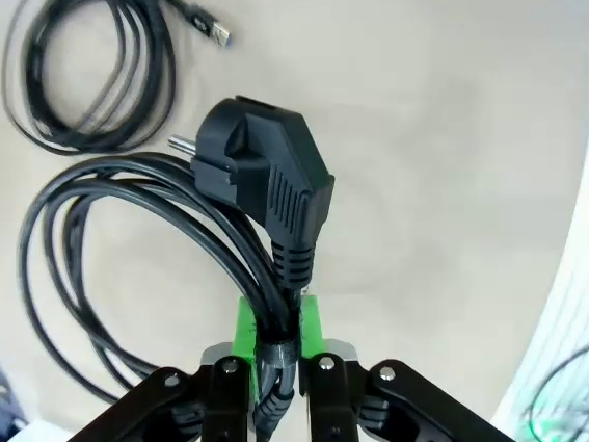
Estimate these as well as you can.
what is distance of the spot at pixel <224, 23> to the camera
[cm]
21.1 cm
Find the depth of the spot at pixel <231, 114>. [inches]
3.9 in
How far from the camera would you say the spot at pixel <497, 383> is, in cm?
27.3 cm
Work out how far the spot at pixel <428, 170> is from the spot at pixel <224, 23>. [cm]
15.7 cm
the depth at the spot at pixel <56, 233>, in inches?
11.2 in
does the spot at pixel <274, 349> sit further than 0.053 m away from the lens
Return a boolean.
true
